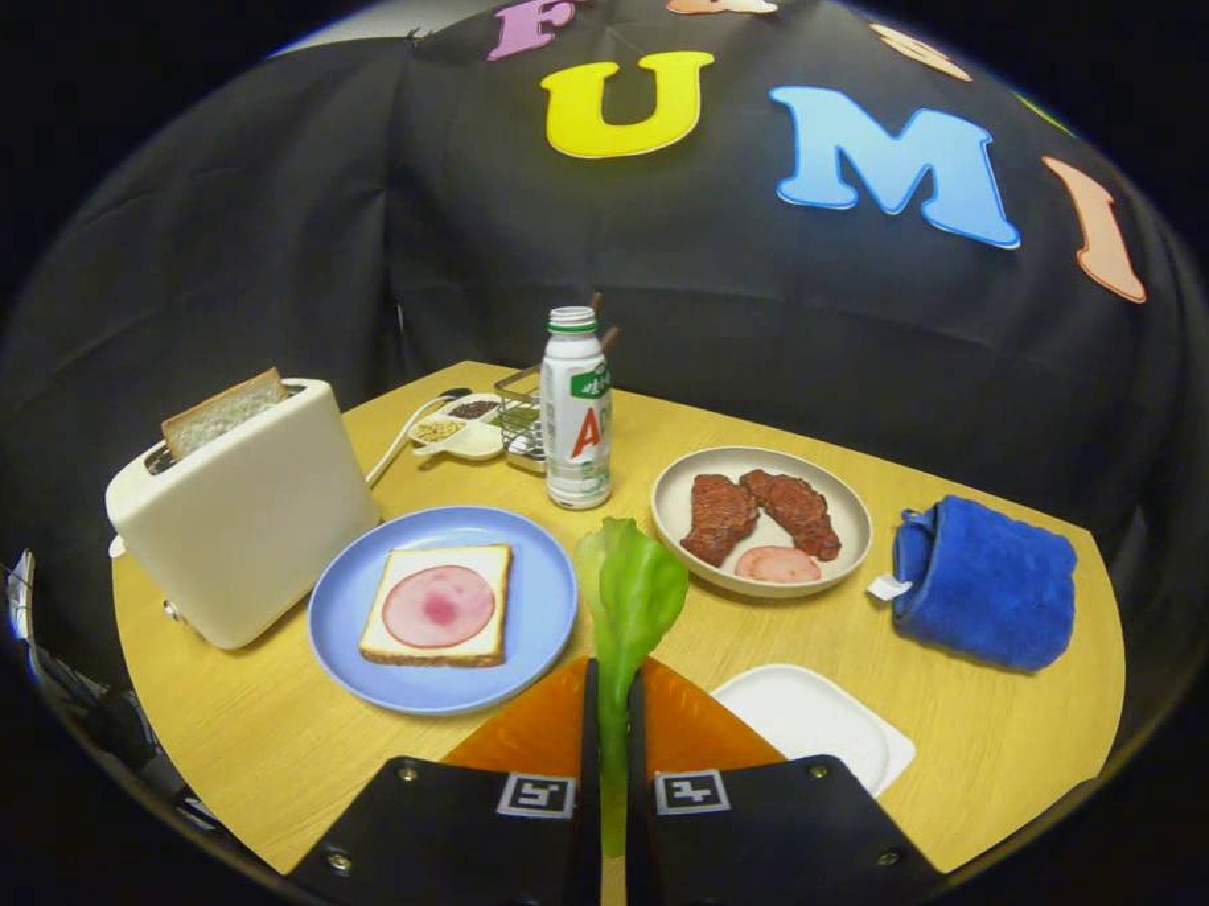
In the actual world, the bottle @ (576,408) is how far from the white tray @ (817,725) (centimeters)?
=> roughly 32.7 centimeters
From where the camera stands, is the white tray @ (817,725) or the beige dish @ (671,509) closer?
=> the white tray
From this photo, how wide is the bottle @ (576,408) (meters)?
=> roughly 0.061 meters
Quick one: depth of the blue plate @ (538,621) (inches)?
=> roughly 10.8 inches
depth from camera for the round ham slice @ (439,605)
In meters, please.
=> roughly 0.267 meters
